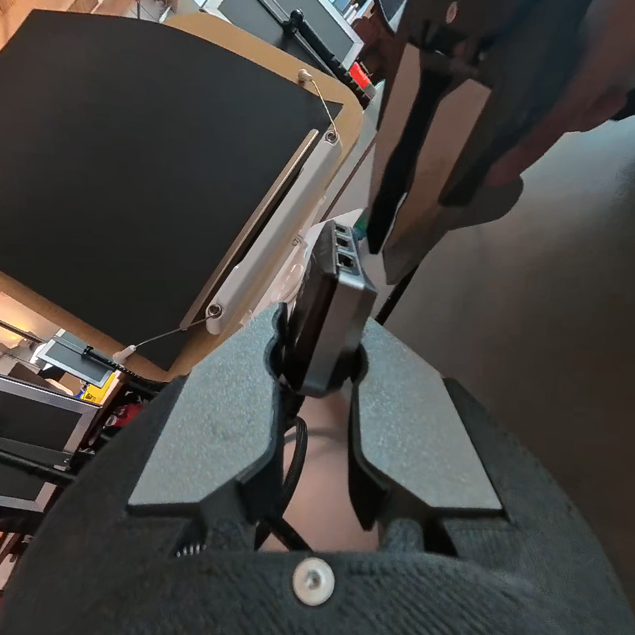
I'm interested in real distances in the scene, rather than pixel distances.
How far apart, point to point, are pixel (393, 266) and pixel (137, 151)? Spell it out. Two hundred eighty-one millimetres.
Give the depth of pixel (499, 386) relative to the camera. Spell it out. One hundred sixty millimetres.
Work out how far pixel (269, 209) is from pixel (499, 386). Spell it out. Two hundred thirty-one millimetres.
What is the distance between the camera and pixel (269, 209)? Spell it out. Three hundred seven millimetres.
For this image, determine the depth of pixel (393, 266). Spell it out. One hundred ninety-one millimetres.
